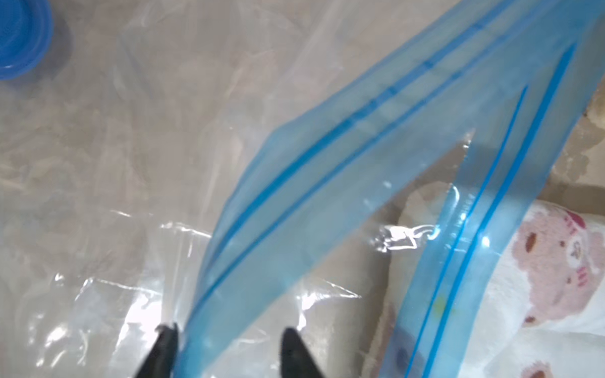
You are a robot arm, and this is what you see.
Question: Which sits further from the lens, pixel (266, 353) or pixel (139, 318)?
Answer: Pixel (266, 353)

